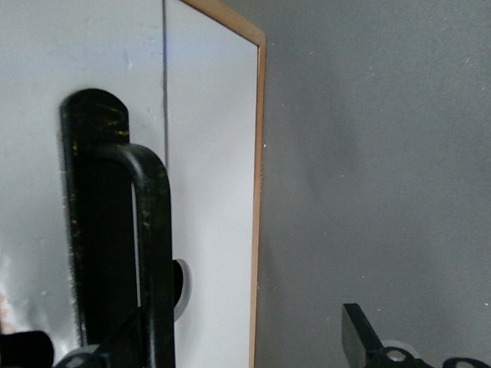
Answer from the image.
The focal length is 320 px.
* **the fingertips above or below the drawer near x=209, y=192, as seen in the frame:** Below.
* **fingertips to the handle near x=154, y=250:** 2.7 inches.
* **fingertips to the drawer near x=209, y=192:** 3.5 inches.
